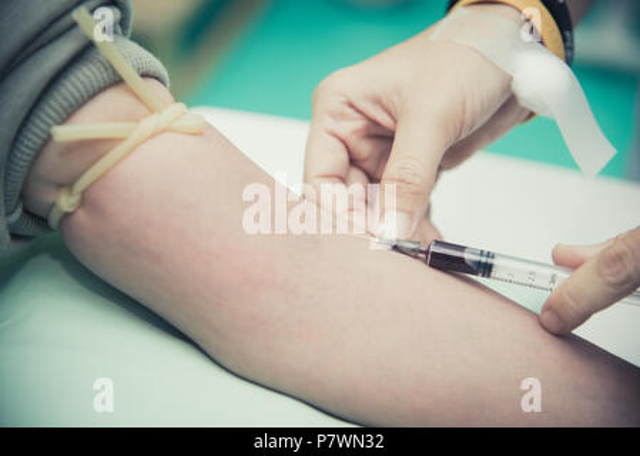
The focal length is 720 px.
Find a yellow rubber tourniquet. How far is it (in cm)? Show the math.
Position in the image: (116, 130)
Endpoints: (56, 227), (138, 76)
Size in pixels = √((138 − 56)² + (227 − 76)²) = 172 px
Actual size ≈ 7.5 cm
Depth = focal length × actual size / size in pixels = 720 × 7.5 / 172 = 31.4 cm
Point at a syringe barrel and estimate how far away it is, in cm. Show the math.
Position in the image: (493, 265)
Endpoints: (429, 252), (565, 278)
Size in pixels = √((565 − 429)² + (278 − 252)²) = 138 px
Actual size ≈ 6.8 cm
Depth = focal length × actual size / size in pixels = 720 × 6.8 / 138 = 35.5 cm
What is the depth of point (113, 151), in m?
0.304
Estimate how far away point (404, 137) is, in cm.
38.6
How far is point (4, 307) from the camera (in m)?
0.353
